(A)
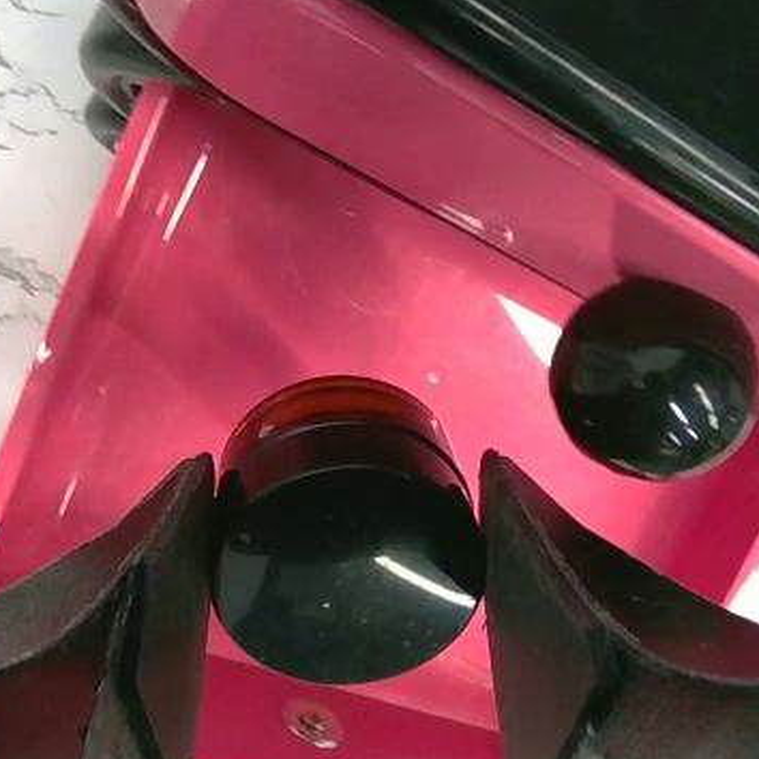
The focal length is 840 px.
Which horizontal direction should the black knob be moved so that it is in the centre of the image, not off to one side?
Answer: left
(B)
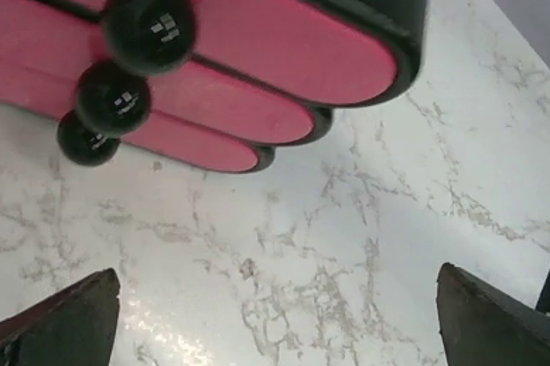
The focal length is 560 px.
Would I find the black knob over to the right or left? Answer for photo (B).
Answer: left
